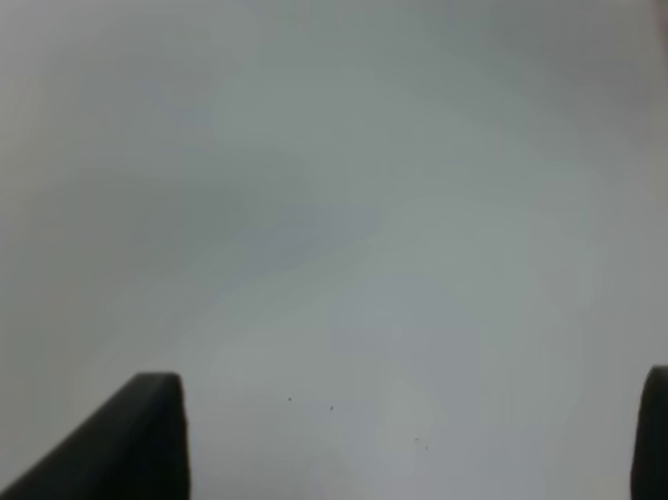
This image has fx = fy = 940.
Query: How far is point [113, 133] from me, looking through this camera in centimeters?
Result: about 40.4 cm
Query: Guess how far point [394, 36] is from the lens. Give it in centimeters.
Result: about 43.1 cm
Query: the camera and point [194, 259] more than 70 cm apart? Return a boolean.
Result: false
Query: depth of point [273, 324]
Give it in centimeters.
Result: about 36.8 cm
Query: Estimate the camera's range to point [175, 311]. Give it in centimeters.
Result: about 36.9 cm
